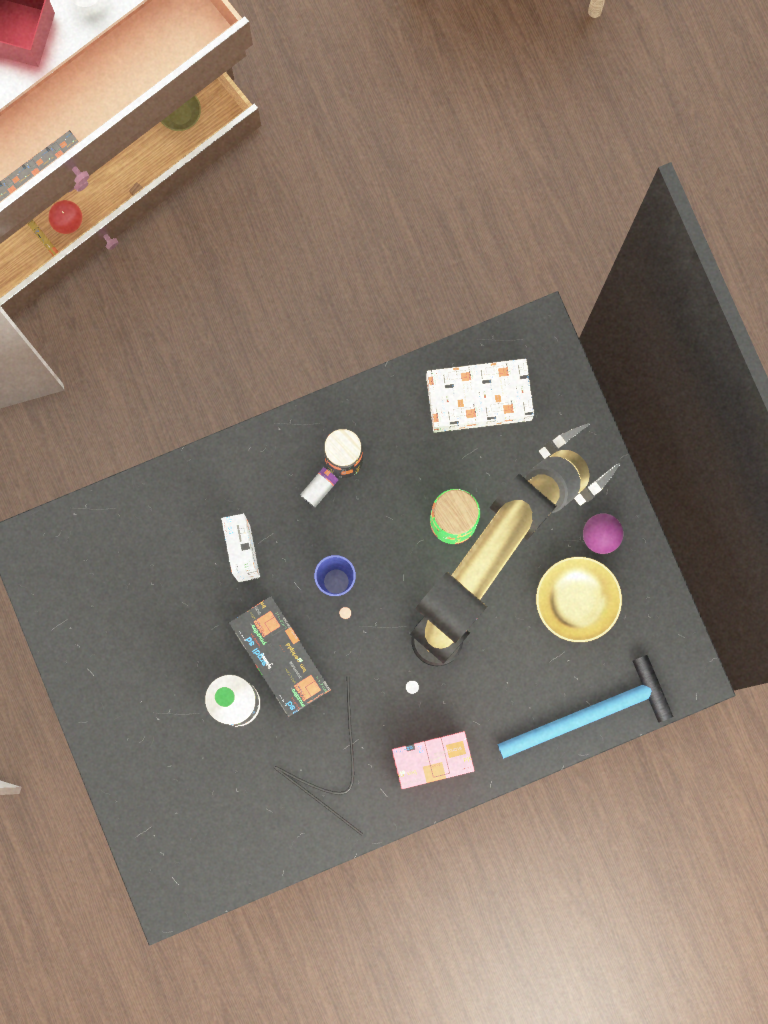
estimated 3D distance, the box at [432, 760] to the ball at [603, 533] (m)	0.46
camera range to the hammer at [597, 711] (m)	3.56
the box at [432, 760] camera distance (m)	3.49
depth of the jar at [454, 516] (m)	3.49
